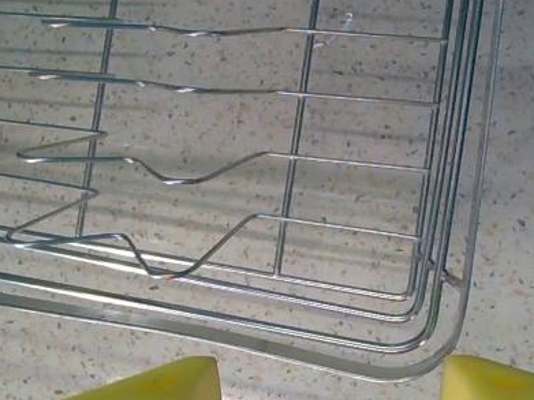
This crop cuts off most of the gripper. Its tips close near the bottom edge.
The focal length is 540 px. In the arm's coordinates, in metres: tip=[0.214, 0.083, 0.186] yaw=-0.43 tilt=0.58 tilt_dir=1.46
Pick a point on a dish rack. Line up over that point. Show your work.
Dish rack: pixel (227, 152)
Spot straight below the gripper: (401, 285)
Error right in the picture ≈ -0.092 m
Error up in the picture ≈ 0.070 m
Picture right, in the arm's axes = (cos(yaw), sin(yaw)) = (cos(-0.43), sin(-0.43)) = (0.909, -0.417)
Picture up, in the arm's axes = (-sin(yaw), cos(yaw)) = (0.417, 0.909)
Move = error right · picture right + error up · picture up = -0.092 · (0.909, -0.417) + 0.070 · (0.417, 0.909) = (-0.054, 0.102) m
Goal = tip + move = (0.214, 0.083) + (-0.054, 0.102) = (0.160, 0.185) m
Distance to move = √((-0.054)² + 0.102²) = 0.115 m
Lined up before the move (within 0.02 m)? 0.115 ≥ 0.02, so no
